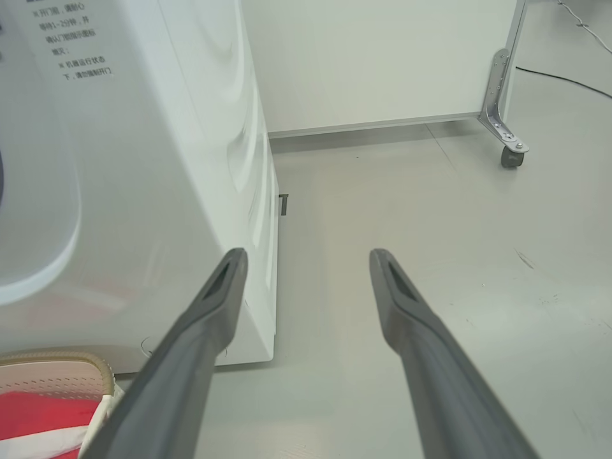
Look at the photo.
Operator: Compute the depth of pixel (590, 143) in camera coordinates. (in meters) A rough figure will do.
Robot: 0.80
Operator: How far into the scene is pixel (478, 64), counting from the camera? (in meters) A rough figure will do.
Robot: 0.73
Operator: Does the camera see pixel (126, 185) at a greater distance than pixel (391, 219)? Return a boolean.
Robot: false
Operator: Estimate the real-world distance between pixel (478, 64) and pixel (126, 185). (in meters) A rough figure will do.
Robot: 0.81
